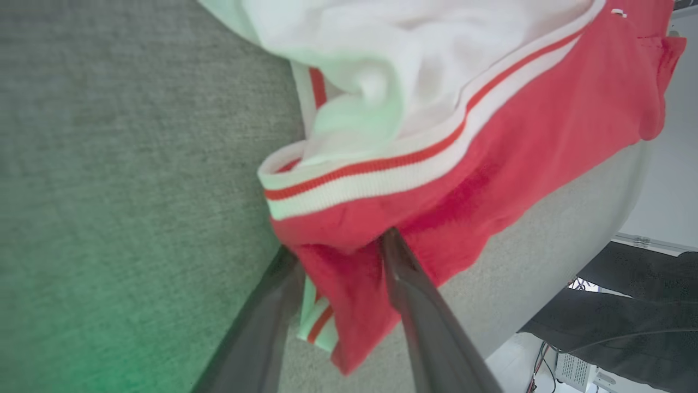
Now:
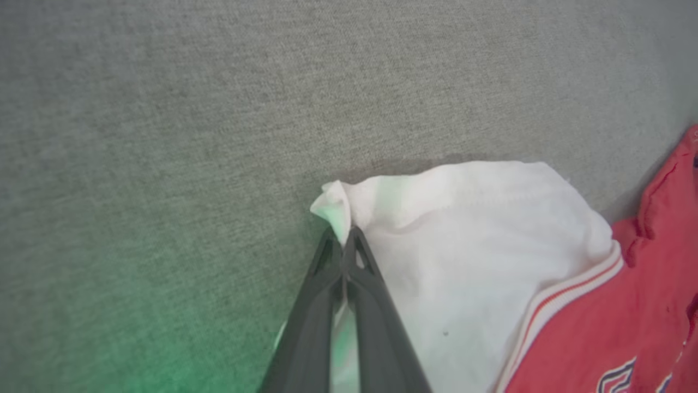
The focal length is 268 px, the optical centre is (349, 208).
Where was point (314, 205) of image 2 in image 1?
moved
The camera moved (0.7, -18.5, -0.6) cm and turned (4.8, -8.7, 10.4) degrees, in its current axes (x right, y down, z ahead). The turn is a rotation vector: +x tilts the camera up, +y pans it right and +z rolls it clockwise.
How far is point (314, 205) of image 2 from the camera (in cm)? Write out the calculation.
Same point in image 1: it moved, so can't triangulate
Estimated depth ≈ 8.4 cm
